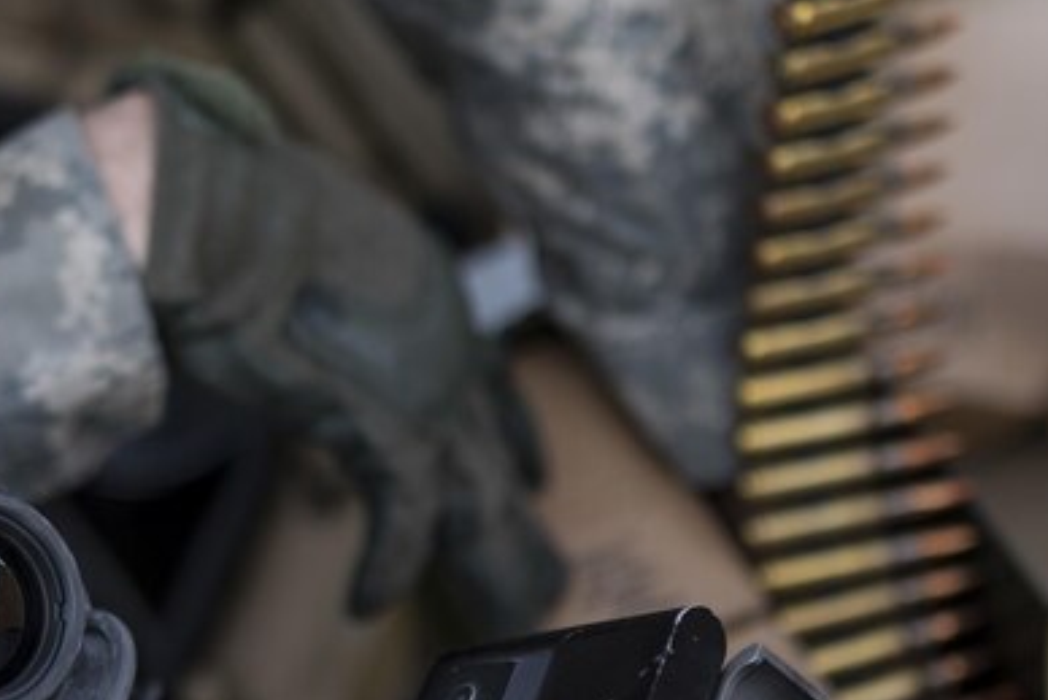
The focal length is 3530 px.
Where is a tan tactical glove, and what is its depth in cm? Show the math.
Position in the image: (347, 344)
Opposite edges: (141, 66), (541, 614)
Size in pixels = sqrt((541 - 141)**2 + (614 - 66)**2) = 678 px
Real size ~ 20.6 cm
Distance from the camera = focal length * real size / size in pixels = 3530 * 20.6 / 678 = 107.3 cm
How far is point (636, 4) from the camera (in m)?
1.095
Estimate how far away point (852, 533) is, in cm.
117.0
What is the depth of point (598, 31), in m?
1.093
